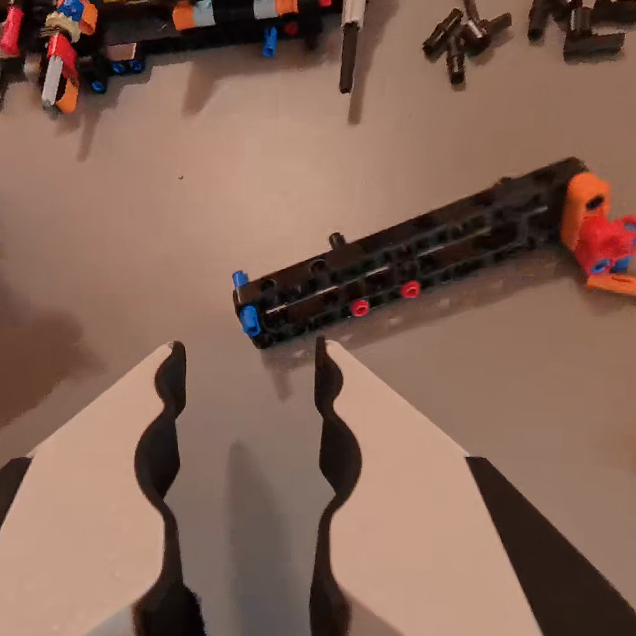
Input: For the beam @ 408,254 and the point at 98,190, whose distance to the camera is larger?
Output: The point at 98,190
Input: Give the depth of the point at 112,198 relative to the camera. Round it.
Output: 22 centimeters
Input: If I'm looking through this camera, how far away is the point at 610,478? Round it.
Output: 16 centimeters
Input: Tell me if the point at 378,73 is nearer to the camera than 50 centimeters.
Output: Yes
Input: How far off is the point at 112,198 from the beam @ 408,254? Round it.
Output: 12 centimeters
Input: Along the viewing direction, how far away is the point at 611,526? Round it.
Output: 15 centimeters
